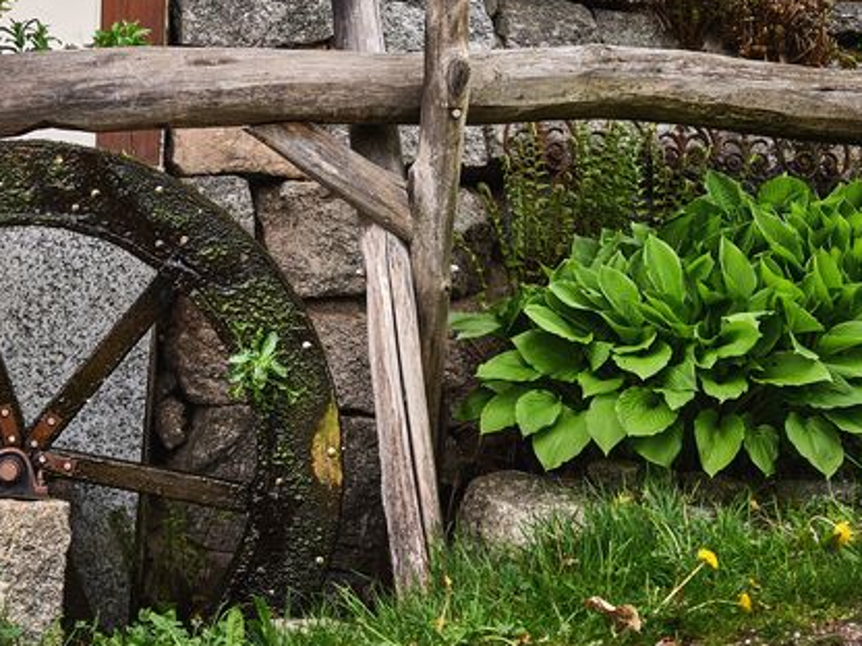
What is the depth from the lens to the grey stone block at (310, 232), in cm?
516.4
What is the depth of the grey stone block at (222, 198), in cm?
510.5
